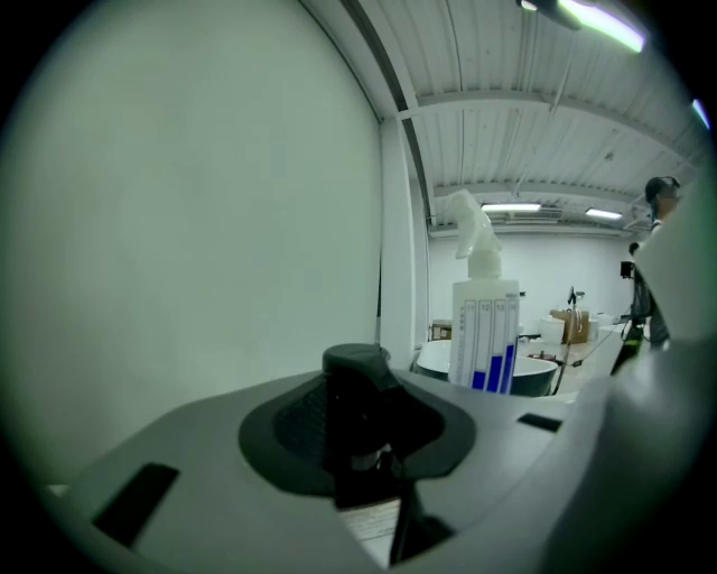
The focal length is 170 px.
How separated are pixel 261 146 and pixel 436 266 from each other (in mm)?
4181

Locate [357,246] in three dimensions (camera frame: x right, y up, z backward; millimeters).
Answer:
(6, 189, -762)

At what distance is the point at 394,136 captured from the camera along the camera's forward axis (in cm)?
110.9

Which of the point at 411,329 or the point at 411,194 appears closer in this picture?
the point at 411,329

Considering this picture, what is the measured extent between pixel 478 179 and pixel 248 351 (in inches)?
136.99

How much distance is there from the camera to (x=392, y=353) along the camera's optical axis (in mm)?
1019

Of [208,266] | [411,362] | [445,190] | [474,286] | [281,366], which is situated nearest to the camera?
[474,286]

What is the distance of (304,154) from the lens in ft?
1.353

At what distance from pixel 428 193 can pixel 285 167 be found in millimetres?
2784

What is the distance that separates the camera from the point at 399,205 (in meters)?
1.066

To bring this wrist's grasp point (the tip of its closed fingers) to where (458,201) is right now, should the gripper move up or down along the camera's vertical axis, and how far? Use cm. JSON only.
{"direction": "up", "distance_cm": 11.8}

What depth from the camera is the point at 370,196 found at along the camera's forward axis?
0.910 m

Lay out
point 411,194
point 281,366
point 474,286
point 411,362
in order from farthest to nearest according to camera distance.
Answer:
point 411,194 > point 411,362 > point 281,366 > point 474,286

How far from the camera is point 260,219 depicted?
0.313 metres

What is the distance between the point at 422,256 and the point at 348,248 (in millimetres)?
1510

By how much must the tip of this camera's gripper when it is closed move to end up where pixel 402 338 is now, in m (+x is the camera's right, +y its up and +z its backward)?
(0.278, -0.262, -0.893)

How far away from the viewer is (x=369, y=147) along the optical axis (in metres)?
0.916

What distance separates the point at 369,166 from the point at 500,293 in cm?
109.7

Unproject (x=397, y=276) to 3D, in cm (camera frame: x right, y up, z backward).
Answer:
(25.6, 6.9, -104.7)

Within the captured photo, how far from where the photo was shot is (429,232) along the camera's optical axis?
375.4cm

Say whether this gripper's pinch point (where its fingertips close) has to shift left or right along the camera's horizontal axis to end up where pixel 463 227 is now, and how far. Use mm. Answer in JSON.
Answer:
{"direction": "right", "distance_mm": 72}

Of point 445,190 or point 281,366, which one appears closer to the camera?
point 281,366

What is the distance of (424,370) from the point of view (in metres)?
0.707

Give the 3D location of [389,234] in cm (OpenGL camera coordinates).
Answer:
(21.7, 34.8, -108.1)

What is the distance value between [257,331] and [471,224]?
37.8 cm

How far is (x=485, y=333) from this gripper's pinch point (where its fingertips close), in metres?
0.091

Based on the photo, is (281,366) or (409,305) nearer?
(281,366)
